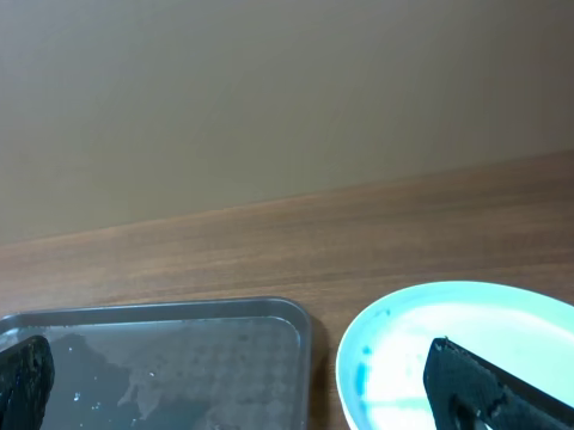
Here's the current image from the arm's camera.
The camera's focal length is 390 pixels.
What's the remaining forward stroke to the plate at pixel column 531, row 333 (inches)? 5.9in
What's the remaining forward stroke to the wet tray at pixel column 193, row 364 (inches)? 7.4in
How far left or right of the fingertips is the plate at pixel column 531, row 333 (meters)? right 0.214m
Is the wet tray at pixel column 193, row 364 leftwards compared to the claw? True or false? true
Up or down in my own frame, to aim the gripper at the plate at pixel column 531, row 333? down
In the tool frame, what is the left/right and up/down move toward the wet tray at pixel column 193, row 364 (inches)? left 1.7in, down 7.8in
